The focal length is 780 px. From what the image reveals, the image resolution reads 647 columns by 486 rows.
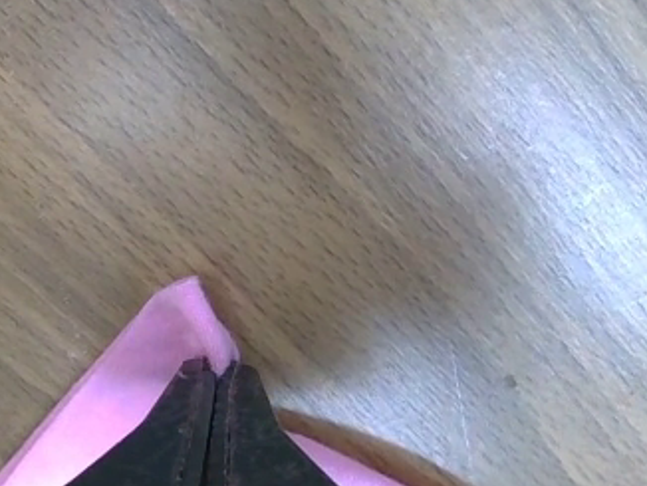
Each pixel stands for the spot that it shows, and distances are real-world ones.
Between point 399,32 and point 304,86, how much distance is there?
0.056 ft

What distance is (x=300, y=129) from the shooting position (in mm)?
132

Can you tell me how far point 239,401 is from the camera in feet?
0.384

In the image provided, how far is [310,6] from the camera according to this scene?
0.413 feet

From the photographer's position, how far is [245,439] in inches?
3.96

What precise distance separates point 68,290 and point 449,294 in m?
0.071

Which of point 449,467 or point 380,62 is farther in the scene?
point 449,467

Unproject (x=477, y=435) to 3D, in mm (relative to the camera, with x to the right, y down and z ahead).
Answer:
(30, 38, 153)

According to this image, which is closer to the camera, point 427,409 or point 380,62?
point 380,62

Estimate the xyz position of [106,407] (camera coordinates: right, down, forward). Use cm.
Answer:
(-4.3, 3.3, 15.0)

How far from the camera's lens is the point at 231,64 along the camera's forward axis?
0.422 ft

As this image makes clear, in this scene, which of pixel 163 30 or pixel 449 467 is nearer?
pixel 163 30

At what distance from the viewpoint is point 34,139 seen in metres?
0.133

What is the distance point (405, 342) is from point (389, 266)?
16 millimetres

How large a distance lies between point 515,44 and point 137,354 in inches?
3.38

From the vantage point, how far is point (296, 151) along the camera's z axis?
134mm

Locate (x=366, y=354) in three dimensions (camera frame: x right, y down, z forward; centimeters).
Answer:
(0.8, 2.1, 14.7)

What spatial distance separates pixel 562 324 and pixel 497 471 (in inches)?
1.33

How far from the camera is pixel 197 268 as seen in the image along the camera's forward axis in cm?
14.1

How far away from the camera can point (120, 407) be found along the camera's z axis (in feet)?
0.491

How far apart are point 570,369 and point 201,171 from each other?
0.077 m
